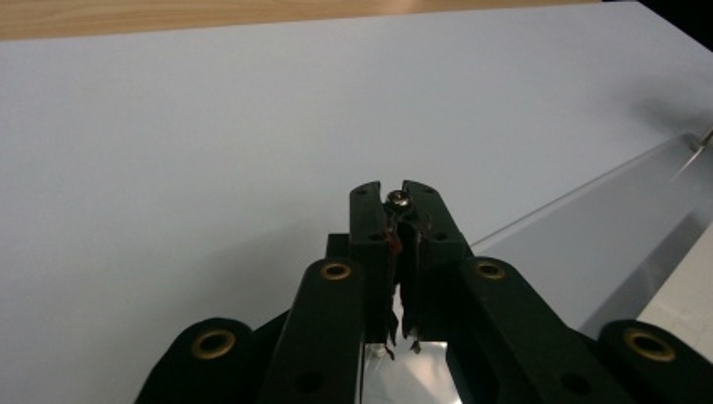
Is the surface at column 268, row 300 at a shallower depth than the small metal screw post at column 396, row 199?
No.
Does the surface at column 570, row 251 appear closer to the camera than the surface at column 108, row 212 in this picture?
No.
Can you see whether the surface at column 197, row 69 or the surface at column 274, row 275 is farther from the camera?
The surface at column 197, row 69.
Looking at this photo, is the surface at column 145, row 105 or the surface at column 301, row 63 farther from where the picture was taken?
The surface at column 301, row 63.
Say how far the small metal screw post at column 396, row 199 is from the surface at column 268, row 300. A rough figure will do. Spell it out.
Six centimetres.
